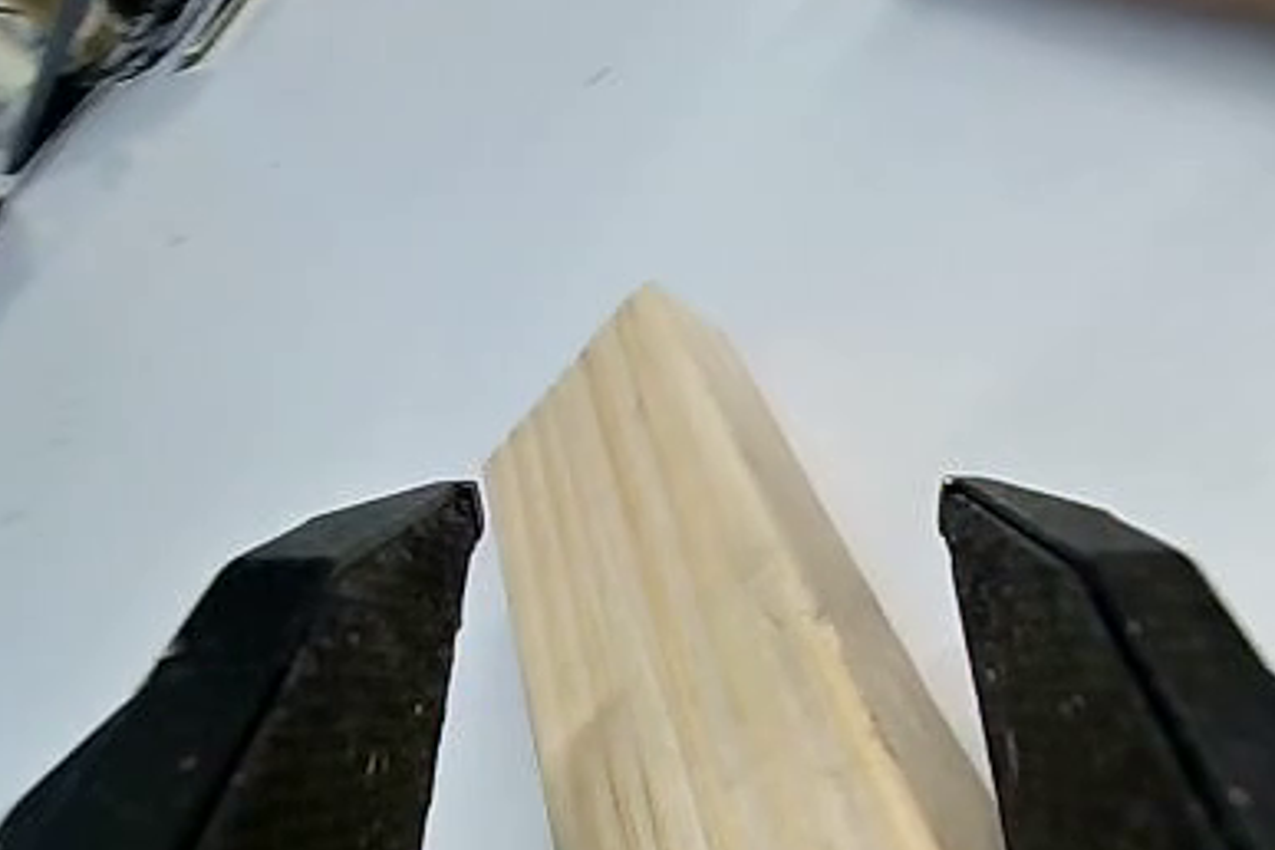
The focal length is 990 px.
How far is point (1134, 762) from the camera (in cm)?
6.3
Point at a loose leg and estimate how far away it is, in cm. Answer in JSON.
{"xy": [733, 845], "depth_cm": 9.6}
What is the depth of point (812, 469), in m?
0.14
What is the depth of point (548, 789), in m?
0.12
